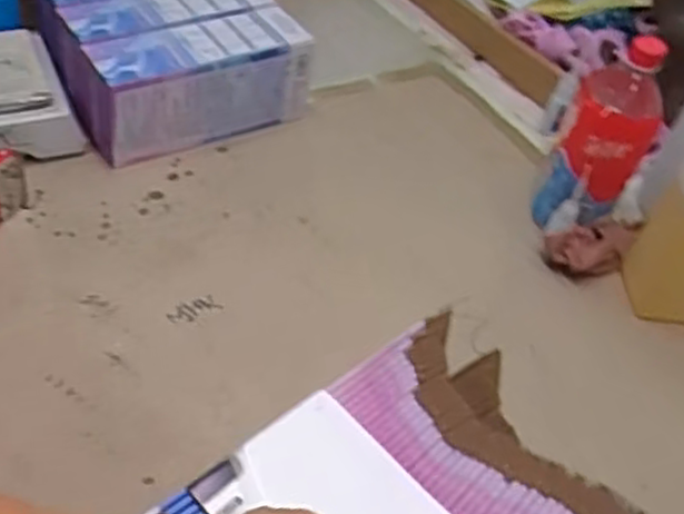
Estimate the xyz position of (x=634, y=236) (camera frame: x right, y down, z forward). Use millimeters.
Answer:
(306, -24, 897)

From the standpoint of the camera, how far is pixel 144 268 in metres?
0.779

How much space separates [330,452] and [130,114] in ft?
1.656

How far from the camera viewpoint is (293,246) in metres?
0.828

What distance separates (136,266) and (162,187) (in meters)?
0.120

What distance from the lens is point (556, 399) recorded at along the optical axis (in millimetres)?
778

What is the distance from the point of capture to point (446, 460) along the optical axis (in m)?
0.481

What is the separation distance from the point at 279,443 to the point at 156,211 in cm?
44.6

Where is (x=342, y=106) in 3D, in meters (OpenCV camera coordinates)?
(-0.001, -0.189, 1.004)

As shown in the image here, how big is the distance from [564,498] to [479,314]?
343 mm

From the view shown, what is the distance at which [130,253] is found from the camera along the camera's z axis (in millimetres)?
795

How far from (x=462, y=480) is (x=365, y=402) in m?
0.068

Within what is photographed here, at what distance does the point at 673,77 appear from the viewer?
3.216 ft

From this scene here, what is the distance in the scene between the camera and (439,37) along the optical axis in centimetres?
119.8

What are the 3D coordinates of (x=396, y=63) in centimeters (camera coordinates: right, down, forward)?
(7.6, -27.4, 114.3)

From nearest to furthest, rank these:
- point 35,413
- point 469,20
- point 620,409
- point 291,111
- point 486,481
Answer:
1. point 486,481
2. point 35,413
3. point 620,409
4. point 291,111
5. point 469,20

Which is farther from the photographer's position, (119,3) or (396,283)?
(119,3)

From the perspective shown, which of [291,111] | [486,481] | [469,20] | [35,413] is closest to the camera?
[486,481]

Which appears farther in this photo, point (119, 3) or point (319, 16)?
point (319, 16)

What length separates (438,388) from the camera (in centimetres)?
51.7

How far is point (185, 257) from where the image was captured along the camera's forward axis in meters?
0.804

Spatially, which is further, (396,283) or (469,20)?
(469,20)

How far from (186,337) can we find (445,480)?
33.0 cm
